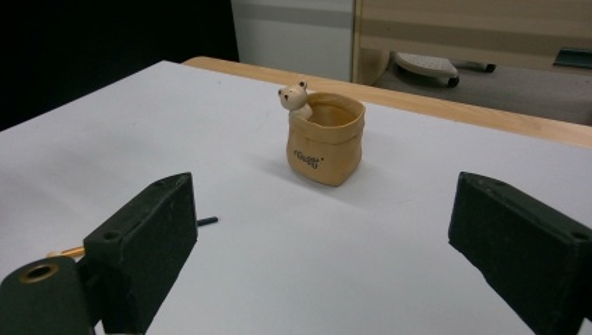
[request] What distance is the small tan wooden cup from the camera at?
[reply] Approximately 29.9 centimeters.
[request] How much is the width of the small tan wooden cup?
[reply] About 7.5 centimeters, judging by the image.
